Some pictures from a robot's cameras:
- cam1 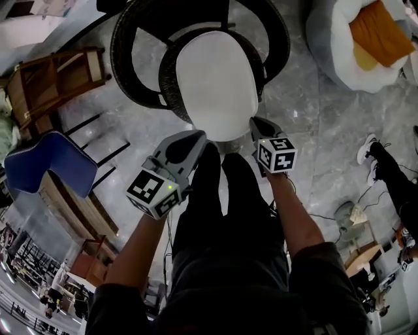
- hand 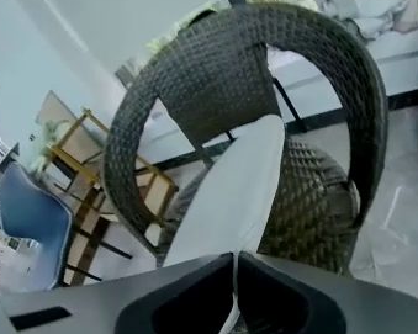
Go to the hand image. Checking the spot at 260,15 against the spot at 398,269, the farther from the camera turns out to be the spot at 398,269.
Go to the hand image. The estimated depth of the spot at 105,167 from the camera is 16.5 inches.
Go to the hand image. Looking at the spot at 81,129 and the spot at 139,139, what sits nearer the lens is the spot at 139,139.
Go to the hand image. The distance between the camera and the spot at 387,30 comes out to 14.9 inches.
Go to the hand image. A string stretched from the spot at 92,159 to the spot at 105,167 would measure 37.8 inches.
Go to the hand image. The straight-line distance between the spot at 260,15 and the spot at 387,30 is 22.5 inches.
